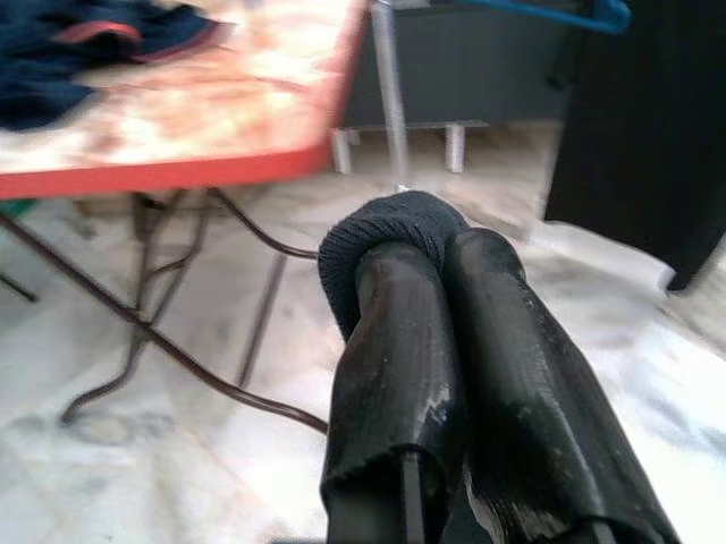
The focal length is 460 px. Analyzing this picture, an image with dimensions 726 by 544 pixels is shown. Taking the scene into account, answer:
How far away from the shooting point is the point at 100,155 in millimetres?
241

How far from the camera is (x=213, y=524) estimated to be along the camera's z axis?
76.6cm

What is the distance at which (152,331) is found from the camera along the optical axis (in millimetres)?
706

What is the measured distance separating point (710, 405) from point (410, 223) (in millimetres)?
1041

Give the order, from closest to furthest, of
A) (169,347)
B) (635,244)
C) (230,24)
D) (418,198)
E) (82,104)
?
(418,198) < (82,104) < (230,24) < (169,347) < (635,244)

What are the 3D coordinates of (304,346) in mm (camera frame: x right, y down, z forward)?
(-134, 177, 1032)

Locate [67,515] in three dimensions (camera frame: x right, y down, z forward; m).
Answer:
(-0.520, 0.433, 0.795)

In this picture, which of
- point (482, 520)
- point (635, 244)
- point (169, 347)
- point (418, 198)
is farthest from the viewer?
point (635, 244)

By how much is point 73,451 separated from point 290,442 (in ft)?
1.400

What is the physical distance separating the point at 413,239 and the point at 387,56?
0.750 m

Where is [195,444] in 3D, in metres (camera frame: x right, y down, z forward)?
(-0.324, 0.340, 0.871)

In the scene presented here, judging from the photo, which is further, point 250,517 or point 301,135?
point 250,517

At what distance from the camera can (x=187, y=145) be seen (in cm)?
23.9

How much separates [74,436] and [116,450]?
0.105 meters

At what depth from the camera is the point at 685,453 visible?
0.800m

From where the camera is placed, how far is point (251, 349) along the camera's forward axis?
881 millimetres

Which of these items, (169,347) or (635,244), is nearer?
(169,347)

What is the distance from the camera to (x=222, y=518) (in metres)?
0.772

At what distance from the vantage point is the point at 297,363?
0.997 m

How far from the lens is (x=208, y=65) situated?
34.6 cm

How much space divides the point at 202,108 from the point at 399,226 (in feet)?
0.765

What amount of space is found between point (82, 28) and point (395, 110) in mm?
534
